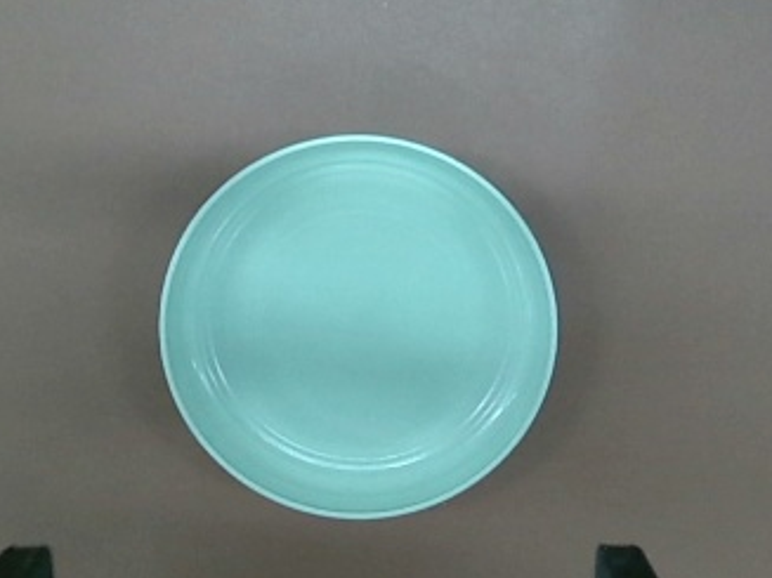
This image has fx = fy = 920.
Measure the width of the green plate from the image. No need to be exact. 198 mm
